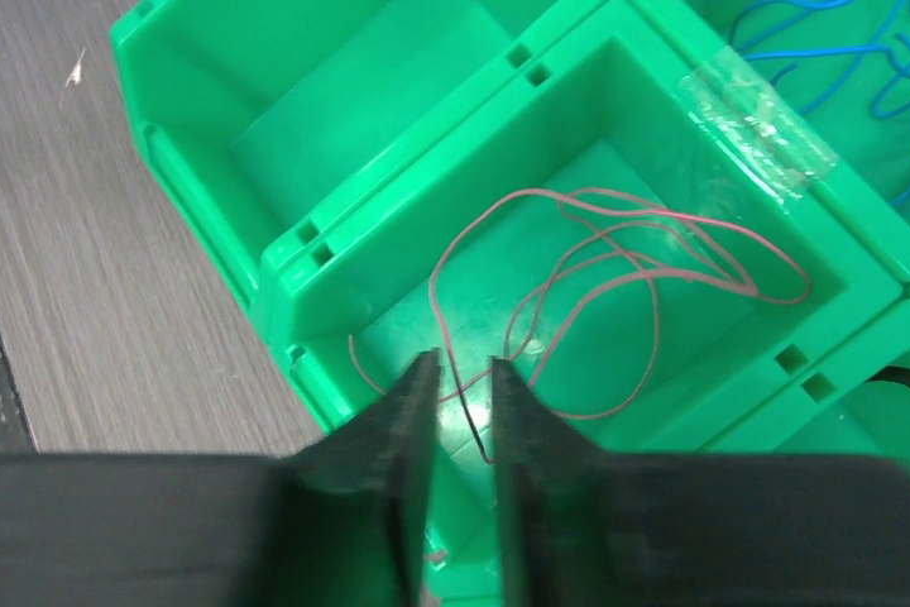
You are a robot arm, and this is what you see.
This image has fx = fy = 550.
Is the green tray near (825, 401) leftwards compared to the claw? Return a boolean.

false

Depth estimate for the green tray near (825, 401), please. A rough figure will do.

~146 millimeters

